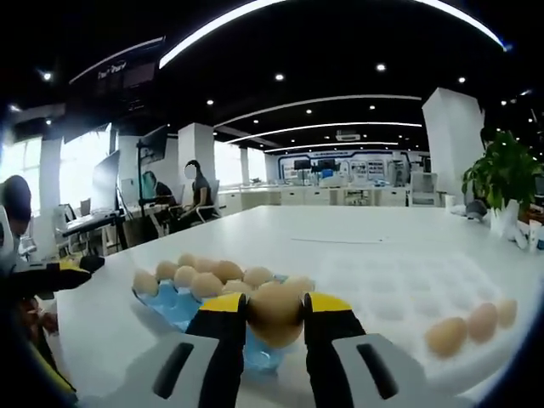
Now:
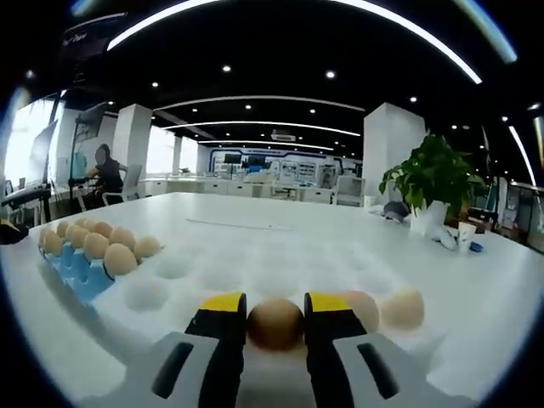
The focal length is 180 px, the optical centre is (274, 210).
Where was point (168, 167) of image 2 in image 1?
[238, 178]
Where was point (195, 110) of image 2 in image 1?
[256, 121]
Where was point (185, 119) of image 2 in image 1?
[248, 131]
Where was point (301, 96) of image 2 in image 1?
[357, 93]
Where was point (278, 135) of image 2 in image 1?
[343, 136]
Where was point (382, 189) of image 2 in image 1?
[464, 189]
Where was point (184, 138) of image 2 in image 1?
[249, 150]
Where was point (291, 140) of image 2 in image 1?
[356, 139]
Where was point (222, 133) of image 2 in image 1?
[286, 140]
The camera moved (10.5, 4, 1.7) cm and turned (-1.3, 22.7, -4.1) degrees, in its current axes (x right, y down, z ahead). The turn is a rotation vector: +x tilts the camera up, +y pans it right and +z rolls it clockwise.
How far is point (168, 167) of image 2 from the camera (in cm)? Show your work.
In image 1: (238, 178)
Lens distortion: too large to triangulate
Depth by eye ≈ 517.6 cm
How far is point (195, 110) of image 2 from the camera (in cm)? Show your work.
In image 1: (256, 121)
Lens distortion: too large to triangulate
Depth by eye ≈ 435.0 cm
